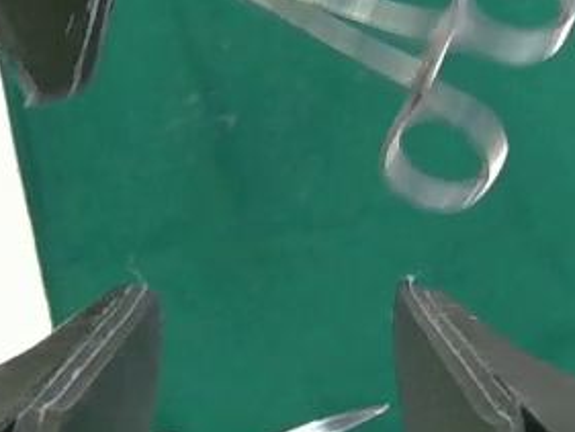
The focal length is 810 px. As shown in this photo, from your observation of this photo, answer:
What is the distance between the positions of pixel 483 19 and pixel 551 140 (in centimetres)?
8.5

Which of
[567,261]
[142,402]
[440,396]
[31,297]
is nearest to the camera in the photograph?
[440,396]

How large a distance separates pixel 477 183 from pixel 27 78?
326 millimetres

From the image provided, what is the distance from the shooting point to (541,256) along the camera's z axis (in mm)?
471

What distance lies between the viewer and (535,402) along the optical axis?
88 mm

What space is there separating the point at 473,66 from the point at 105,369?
41.9cm

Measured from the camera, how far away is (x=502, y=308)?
463 millimetres

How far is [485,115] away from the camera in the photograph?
479 millimetres

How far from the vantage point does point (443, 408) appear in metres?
0.107

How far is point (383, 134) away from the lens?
477mm

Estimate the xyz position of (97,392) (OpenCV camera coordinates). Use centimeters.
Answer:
(-2.6, 2.4, 11.0)

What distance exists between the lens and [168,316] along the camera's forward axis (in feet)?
1.449

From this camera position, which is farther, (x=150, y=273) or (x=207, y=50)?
(x=207, y=50)

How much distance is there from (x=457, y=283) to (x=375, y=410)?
0.086 m

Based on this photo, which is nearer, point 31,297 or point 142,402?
point 142,402

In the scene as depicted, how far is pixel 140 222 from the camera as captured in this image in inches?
17.74

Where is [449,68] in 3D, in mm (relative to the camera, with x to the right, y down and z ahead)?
(98, -90, 489)

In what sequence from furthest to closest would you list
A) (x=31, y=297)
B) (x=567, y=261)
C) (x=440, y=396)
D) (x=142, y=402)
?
(x=567, y=261) → (x=31, y=297) → (x=142, y=402) → (x=440, y=396)

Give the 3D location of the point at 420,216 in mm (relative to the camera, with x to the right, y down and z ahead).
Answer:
(77, 0, 469)

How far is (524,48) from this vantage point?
49.4cm

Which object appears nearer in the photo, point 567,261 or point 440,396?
point 440,396

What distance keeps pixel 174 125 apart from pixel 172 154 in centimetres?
1.7

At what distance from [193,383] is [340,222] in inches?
4.80
